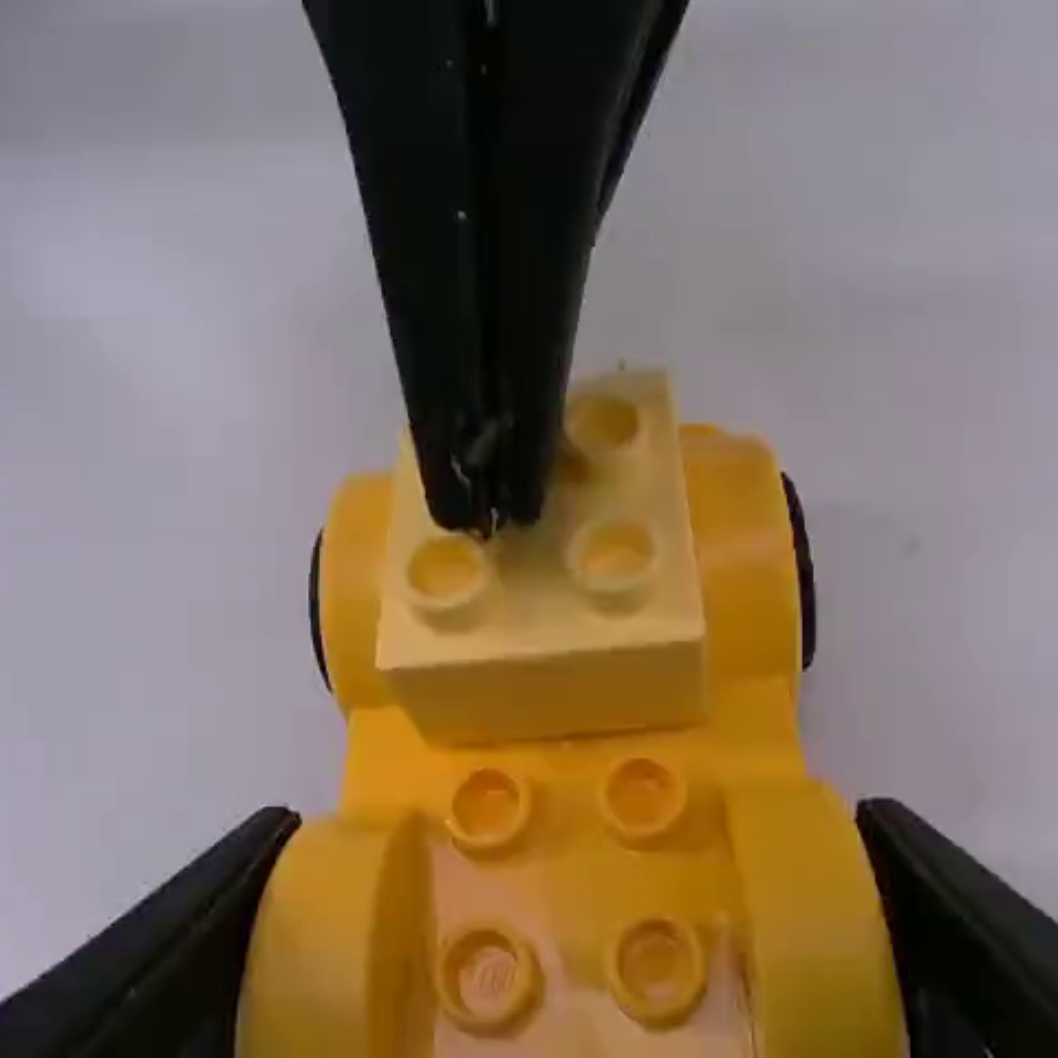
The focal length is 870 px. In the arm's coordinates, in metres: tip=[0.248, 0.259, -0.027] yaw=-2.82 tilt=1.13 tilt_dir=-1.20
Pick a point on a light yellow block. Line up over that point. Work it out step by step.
Light yellow block: pixel (503, 633)
Going straight down, the gripper lands at: (584, 856)
Error right in the picture ≈ -0.005 m
Error up in the picture ≈ 0.012 m
Picture right, in the arm's axes = (cos(yaw), sin(yaw)) = (cos(-2.82), sin(-2.82)) = (-0.949, -0.316)
Picture up, in the arm's axes = (-sin(yaw), cos(yaw)) = (0.316, -0.949)
Move = error right * picture right + error up * picture up = -0.005 * (-0.949, -0.316) + 0.012 * (0.316, -0.949) = (0.009, -0.010) m
Goal = tip + move = (0.248, 0.259) + (0.009, -0.010) = (0.257, 0.249) m
Distance to move = sqrt(0.009^2 + (-0.010)^2) = 0.013 m
Already lined up (within 0.02 m)? 0.013 < 0.02, so yes
